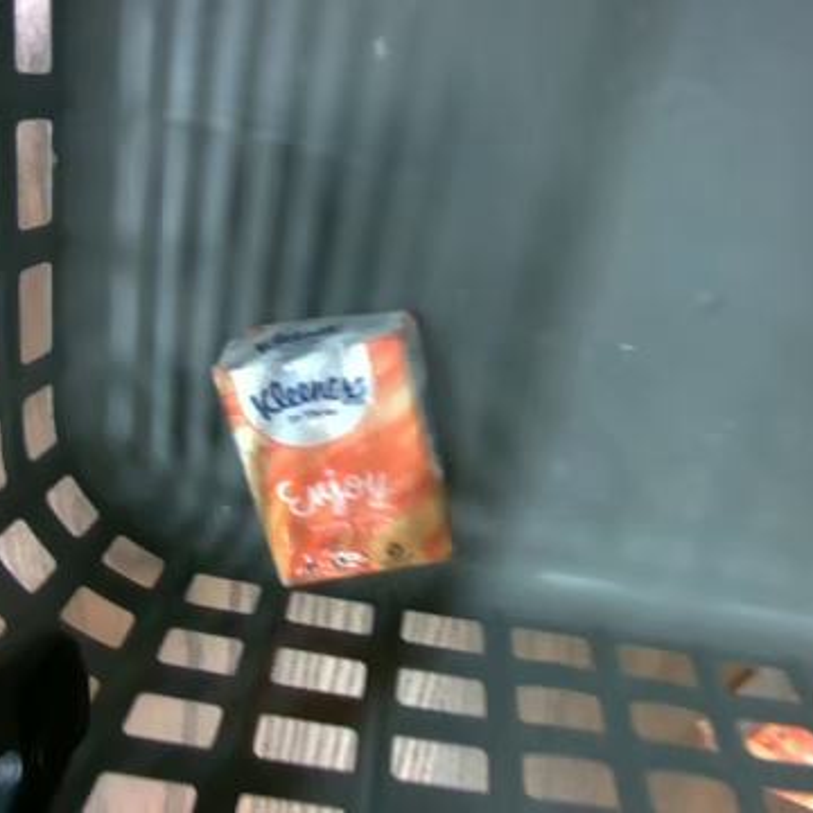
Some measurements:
What is the longest dimension of the orange packet? Give it in cm. Format: JSON -> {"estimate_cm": 7.6}
Does the orange packet surpass 10 centimeters in width? Format: JSON -> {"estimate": false}
